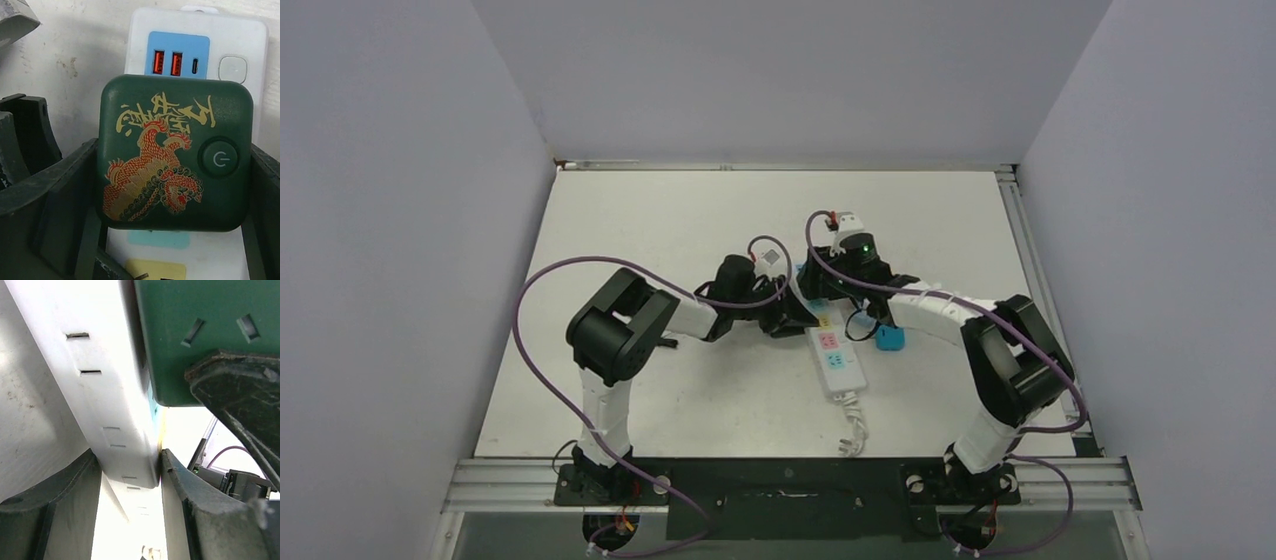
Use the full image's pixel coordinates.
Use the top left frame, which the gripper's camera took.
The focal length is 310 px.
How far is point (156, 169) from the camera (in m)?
0.108
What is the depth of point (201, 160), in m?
0.109
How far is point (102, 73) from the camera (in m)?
0.229
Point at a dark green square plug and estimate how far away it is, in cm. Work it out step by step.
Location: (173, 152)
Edge pixels: (97, 150), (250, 158)
Apparent size = sqrt((250 - 97)^2 + (158 - 150)^2) = 153 px
Actual size ≈ 5.5 cm
Depth = focal length * actual size / apparent size = 310 * 5.5 / 153 = 11.1 cm
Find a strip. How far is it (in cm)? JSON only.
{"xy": [234, 45], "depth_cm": 18.7}
